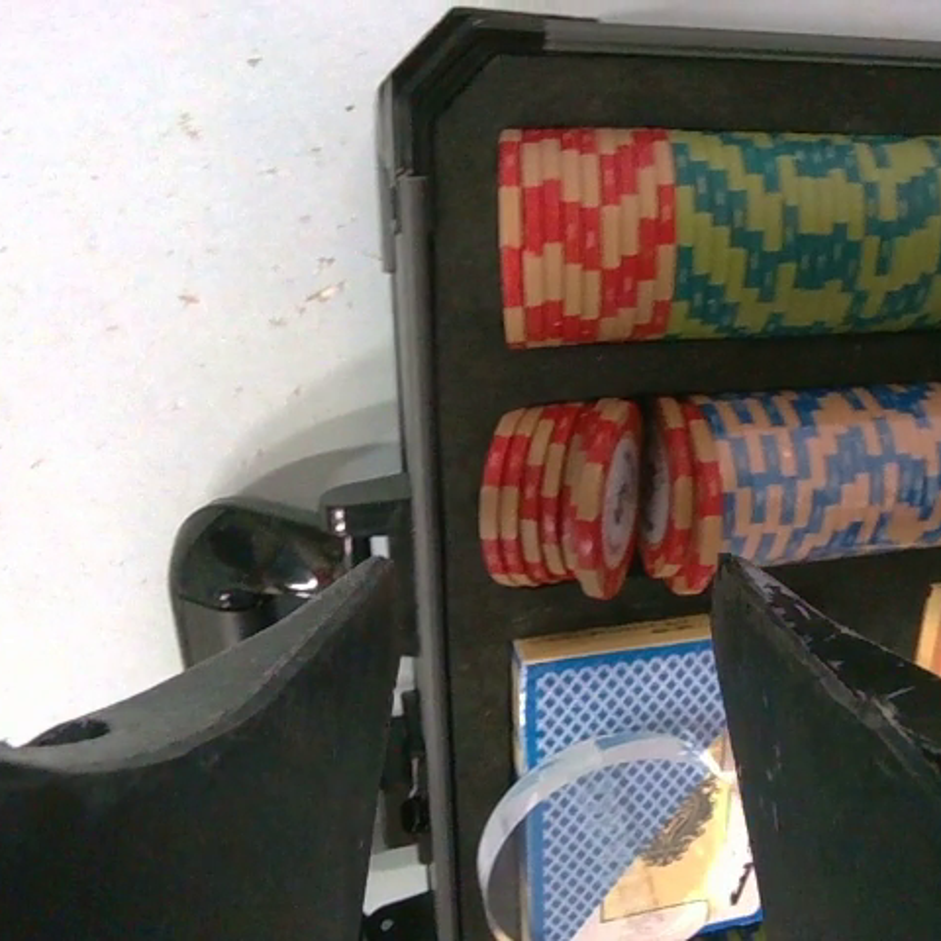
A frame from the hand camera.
How far off is the red-white chip at (600,504) from the hand's fingertips? Don't use digits.
two centimetres
